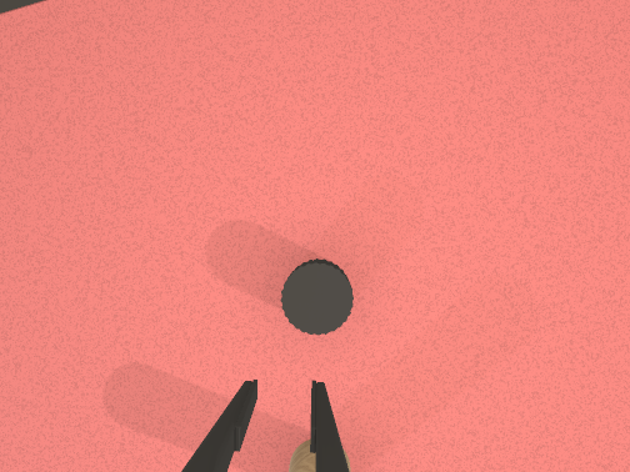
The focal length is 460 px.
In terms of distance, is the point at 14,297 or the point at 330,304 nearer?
the point at 330,304

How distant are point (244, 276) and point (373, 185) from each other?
0.095 meters

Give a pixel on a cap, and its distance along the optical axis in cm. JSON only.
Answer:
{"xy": [318, 297], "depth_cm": 24.5}

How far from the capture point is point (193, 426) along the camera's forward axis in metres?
0.279

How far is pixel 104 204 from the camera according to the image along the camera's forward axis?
0.278m

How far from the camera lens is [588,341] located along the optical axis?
27.2 cm

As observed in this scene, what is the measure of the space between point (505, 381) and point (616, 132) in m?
0.161

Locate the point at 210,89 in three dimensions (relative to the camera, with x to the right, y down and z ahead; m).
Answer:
(-0.063, -0.089, 0.275)

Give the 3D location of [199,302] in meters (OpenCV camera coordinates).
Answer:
(-0.070, 0.041, 0.278)

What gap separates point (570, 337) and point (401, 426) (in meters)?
0.114

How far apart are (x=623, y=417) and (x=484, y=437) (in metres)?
0.083

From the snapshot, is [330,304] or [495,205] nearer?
[330,304]

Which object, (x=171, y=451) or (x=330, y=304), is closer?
(x=330, y=304)

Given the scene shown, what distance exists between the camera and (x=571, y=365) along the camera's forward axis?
0.272m

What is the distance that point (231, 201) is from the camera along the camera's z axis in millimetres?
276

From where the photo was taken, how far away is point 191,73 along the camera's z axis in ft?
0.903

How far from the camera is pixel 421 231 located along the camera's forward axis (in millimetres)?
273

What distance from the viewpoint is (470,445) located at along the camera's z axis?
27.5 cm
